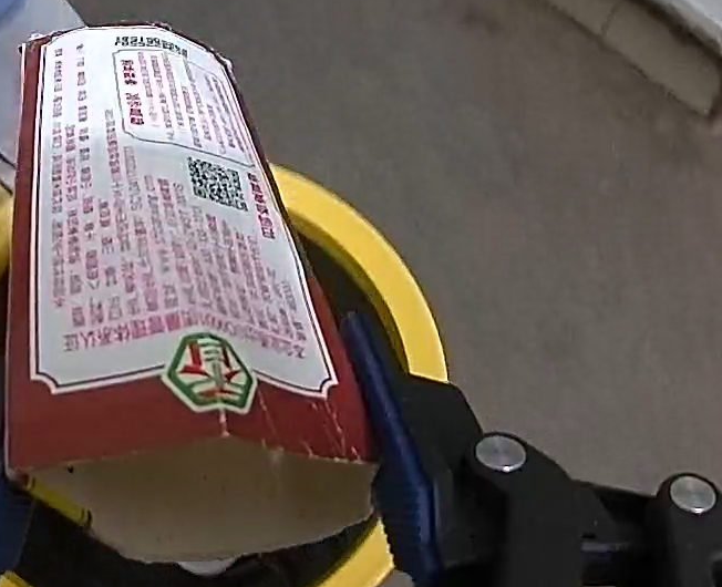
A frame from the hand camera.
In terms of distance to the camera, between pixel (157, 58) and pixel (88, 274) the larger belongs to pixel (157, 58).
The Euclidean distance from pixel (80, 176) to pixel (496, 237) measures 61.7 cm.
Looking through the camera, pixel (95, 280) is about 9.8 cm away.
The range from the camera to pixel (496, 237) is 69.8 cm.
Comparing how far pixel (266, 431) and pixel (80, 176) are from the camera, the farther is pixel (80, 176).
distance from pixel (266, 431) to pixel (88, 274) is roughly 3.7 cm
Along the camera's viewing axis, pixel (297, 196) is 36.3 cm out.
